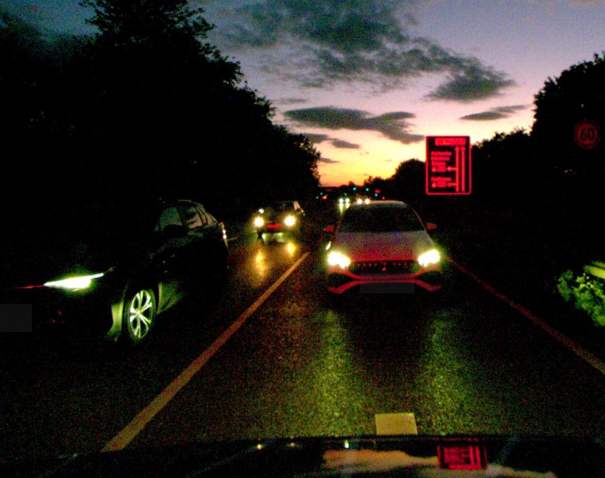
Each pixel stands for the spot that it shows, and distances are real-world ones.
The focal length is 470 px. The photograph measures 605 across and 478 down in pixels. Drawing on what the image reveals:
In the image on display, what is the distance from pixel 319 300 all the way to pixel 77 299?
12.8ft

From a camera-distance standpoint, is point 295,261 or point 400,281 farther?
point 295,261

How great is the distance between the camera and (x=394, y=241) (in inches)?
297

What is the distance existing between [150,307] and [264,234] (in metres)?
14.3

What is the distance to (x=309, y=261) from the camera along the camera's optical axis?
12.4m

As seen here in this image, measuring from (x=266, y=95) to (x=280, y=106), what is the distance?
93.1 inches

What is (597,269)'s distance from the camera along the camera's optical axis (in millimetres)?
5524

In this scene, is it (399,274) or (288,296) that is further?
(288,296)

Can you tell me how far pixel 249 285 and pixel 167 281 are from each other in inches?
140

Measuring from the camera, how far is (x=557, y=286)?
20.1ft

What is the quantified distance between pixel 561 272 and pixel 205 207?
34.0 meters

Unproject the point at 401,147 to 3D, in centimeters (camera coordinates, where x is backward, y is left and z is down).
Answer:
(-2542, -557, -511)

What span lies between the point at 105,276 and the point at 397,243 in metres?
4.32

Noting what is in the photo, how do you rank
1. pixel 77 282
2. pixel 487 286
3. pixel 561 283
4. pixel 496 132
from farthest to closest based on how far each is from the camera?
pixel 496 132 > pixel 487 286 > pixel 561 283 > pixel 77 282

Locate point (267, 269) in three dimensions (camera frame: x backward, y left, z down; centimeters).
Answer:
(-1137, 77, 71)

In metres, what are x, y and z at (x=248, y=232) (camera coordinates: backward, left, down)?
(-23.93, 2.58, -0.38)

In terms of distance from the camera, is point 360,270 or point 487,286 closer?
point 360,270

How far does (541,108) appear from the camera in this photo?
3666 cm

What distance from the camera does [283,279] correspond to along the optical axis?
986 centimetres

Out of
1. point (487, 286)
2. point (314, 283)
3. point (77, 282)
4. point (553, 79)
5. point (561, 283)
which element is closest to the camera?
point (77, 282)

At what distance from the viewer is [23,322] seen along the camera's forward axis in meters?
4.57

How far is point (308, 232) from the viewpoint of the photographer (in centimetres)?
2225

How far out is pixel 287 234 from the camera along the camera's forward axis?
2123cm
